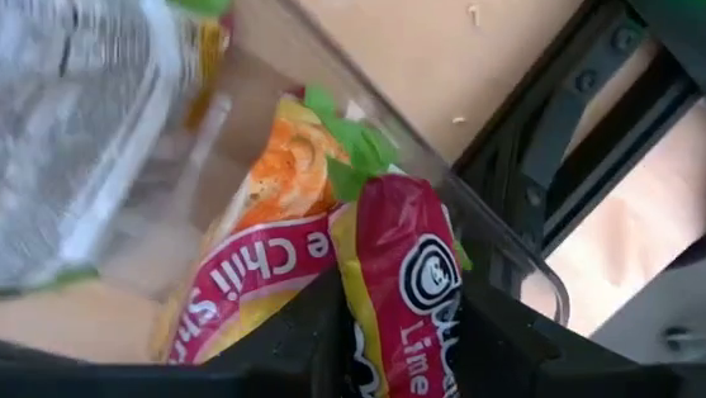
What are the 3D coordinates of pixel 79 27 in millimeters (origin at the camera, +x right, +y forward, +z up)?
(-100, 151, 62)

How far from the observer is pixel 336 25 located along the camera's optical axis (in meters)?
0.174

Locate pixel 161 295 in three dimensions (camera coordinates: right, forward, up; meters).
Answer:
(-0.103, 0.221, -0.052)

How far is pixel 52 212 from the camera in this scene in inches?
7.39

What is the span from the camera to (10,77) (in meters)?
0.153

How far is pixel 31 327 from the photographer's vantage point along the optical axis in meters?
0.216

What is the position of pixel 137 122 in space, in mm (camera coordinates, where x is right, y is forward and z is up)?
(-90, 174, 32)

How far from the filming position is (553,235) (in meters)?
0.226

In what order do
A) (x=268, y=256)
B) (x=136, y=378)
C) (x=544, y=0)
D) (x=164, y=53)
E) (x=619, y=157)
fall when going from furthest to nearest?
(x=619, y=157) > (x=544, y=0) > (x=164, y=53) > (x=268, y=256) > (x=136, y=378)

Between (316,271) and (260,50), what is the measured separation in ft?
0.362

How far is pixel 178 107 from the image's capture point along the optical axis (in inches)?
6.88

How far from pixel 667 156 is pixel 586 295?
106 millimetres

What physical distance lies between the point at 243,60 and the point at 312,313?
0.436 feet

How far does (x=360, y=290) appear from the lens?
8.0 cm

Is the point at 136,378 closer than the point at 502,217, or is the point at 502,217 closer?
the point at 136,378

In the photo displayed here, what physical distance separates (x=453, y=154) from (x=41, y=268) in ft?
0.696

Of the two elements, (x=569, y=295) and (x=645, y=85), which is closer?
(x=645, y=85)

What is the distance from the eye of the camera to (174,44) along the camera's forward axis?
16.2 cm

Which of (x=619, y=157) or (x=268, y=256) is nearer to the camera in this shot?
(x=268, y=256)

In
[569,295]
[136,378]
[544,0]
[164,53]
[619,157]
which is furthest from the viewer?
[569,295]

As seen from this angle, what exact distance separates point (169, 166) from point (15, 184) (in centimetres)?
6.3

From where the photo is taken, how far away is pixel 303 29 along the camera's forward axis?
17.2cm

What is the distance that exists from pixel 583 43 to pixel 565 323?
7.76 inches
